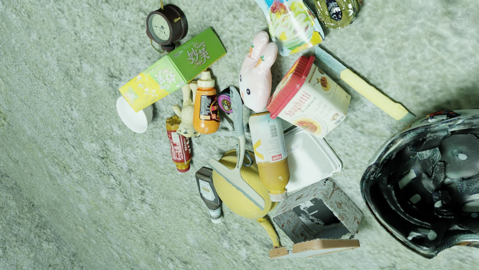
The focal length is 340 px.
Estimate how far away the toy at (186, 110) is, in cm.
87.5
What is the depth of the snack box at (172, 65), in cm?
77.0
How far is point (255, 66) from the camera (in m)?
0.666
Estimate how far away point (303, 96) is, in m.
0.594
